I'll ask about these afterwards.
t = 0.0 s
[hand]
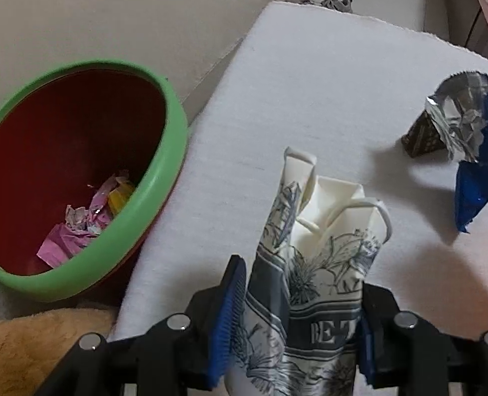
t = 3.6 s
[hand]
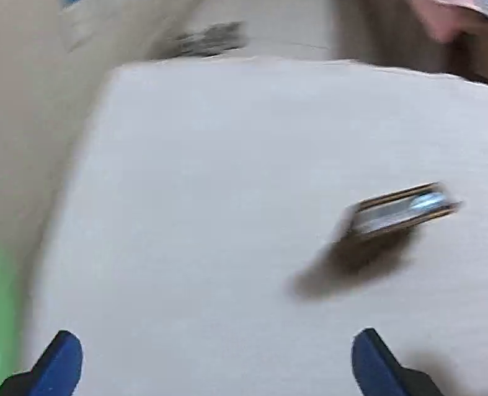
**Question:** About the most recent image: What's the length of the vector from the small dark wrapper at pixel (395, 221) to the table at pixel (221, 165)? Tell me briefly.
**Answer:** Best guess: 13.1 cm.

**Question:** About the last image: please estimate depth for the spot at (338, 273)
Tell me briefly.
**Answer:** 22.1 cm, roughly.

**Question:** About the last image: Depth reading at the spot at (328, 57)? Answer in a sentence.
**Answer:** I'd estimate 124.6 cm.

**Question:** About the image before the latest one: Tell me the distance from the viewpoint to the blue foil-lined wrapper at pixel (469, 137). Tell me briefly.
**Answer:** 17.0 cm.

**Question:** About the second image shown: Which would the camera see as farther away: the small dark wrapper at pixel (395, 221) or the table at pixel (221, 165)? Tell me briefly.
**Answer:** The table.

